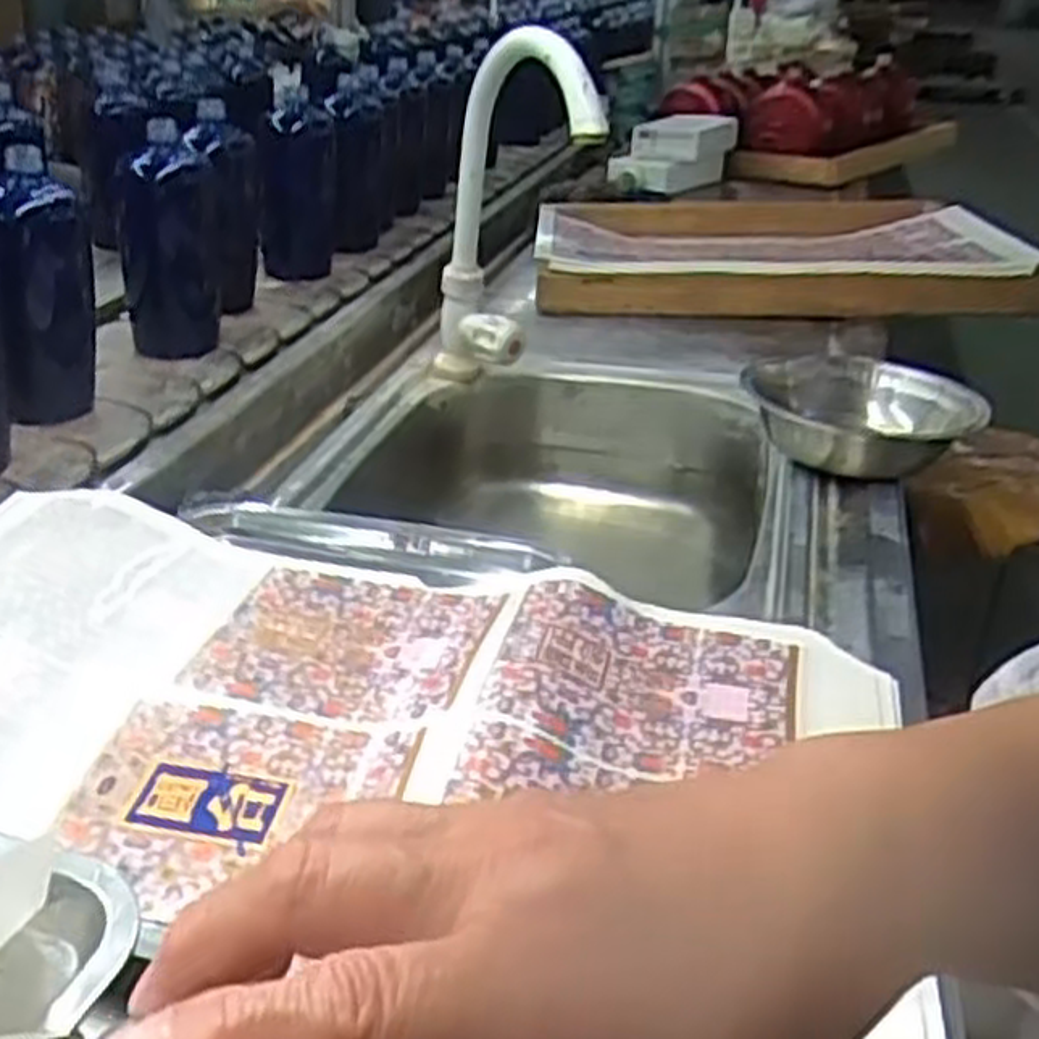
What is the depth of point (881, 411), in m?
0.807
